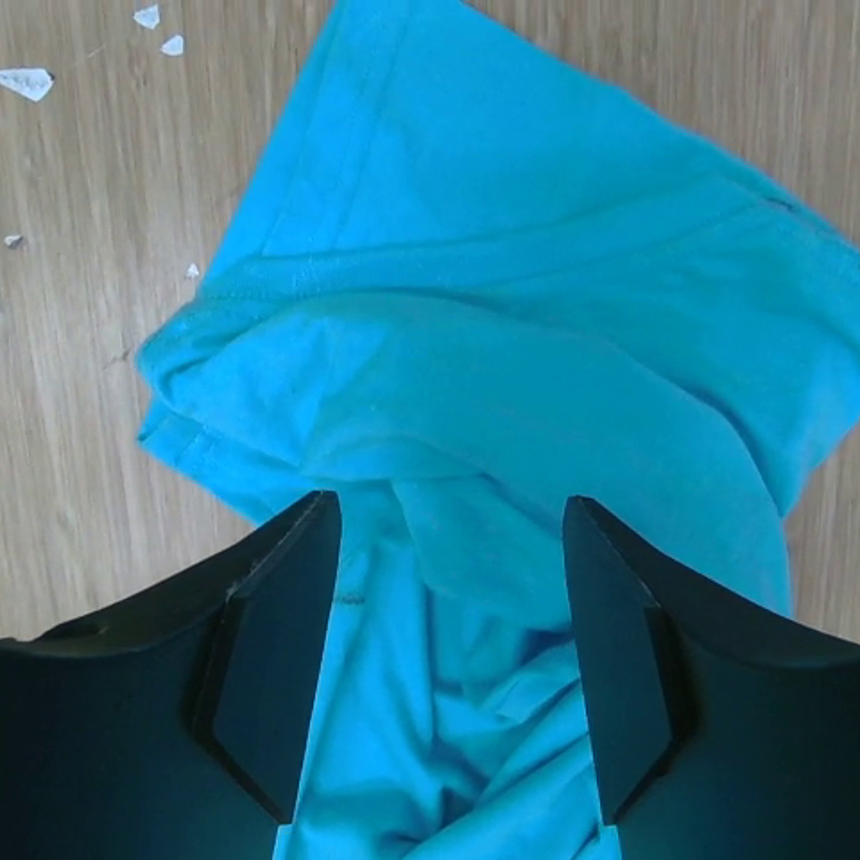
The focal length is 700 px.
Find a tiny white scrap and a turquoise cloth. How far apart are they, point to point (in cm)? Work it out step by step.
Tiny white scrap: pixel (33, 85), depth ≈ 20.8 cm
Turquoise cloth: pixel (495, 296), depth ≈ 22.2 cm
Offset across the image ≈ 15.2 cm
Depth offset = 22.2 − 20.8 = 1.4 cm
Total distance = √(offset across the image² + depth offset²) = √(15.2² + 1.4²) = 15.3 cm
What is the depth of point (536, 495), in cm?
19.1
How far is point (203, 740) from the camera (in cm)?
7.4
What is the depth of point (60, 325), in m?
0.222
